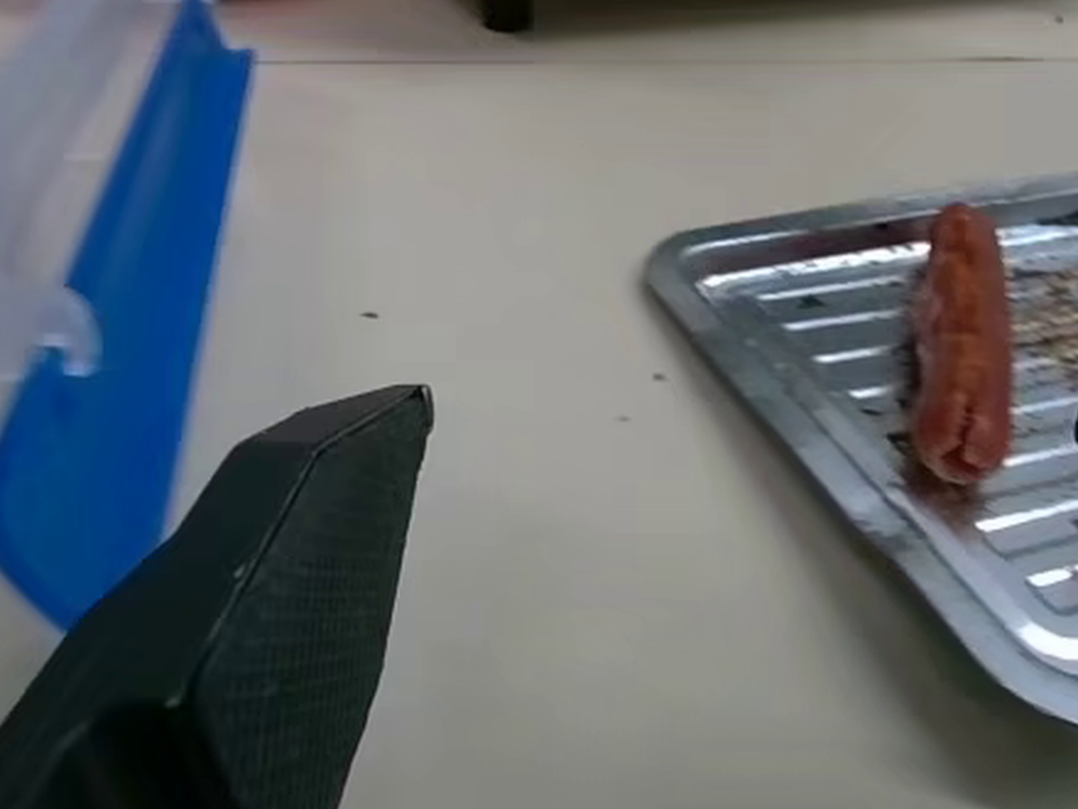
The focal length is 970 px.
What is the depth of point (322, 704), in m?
0.073
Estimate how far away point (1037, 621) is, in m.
0.143
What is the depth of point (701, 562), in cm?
15.5
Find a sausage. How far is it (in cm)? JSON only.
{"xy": [961, 430], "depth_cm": 16.7}
